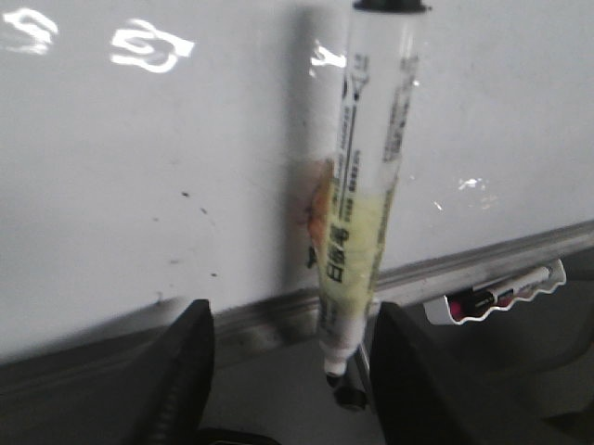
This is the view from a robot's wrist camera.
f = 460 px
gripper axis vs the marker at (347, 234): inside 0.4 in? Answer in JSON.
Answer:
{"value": false}
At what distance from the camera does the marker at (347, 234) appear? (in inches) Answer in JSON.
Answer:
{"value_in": 5}
